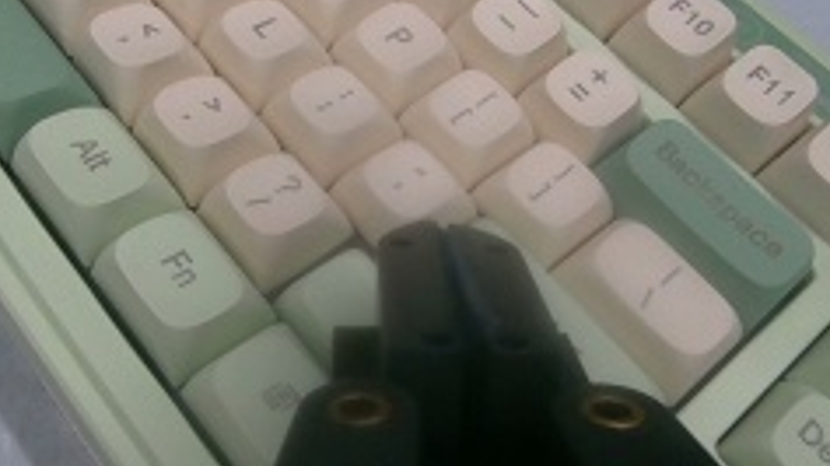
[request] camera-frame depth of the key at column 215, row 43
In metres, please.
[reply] Approx. 0.130 metres
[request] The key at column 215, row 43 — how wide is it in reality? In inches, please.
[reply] Approx. 0.6 inches
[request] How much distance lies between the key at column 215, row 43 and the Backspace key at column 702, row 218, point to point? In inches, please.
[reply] Approx. 3.4 inches
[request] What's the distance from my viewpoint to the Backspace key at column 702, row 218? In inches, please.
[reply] Approx. 4.8 inches
